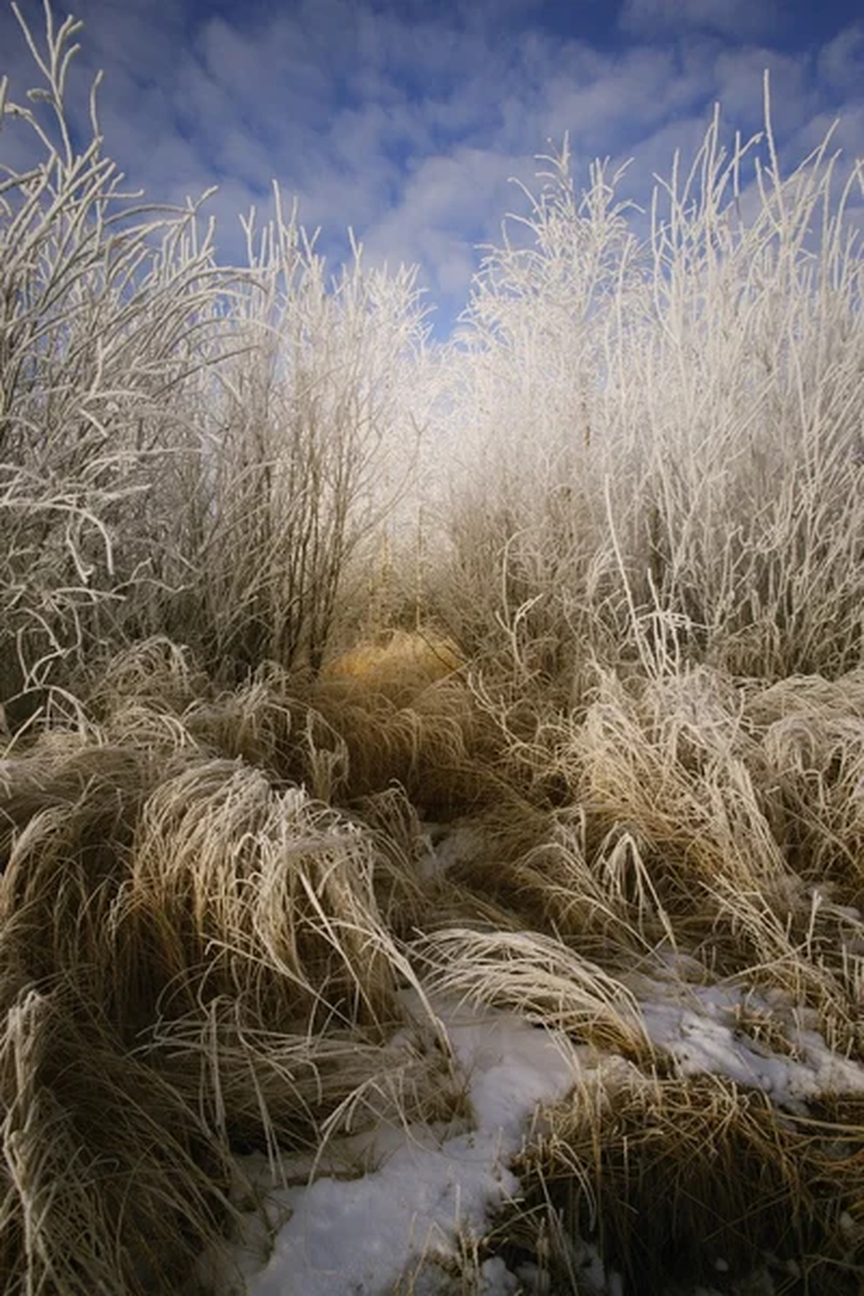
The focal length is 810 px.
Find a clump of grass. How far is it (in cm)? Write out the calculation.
Position in the image: (534, 986)
Edge pixels: (417, 942), (649, 1040)
Apparent size = √((649 − 417)² + (1040 − 942)²) = 252 px
Actual size ≈ 50.0 cm
Depth = focal length × actual size ÷ apparent size = 810 × 50.0 ÷ 252 = 160.7 cm
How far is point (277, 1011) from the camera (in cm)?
151.2
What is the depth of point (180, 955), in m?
1.517
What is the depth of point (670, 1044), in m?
1.513
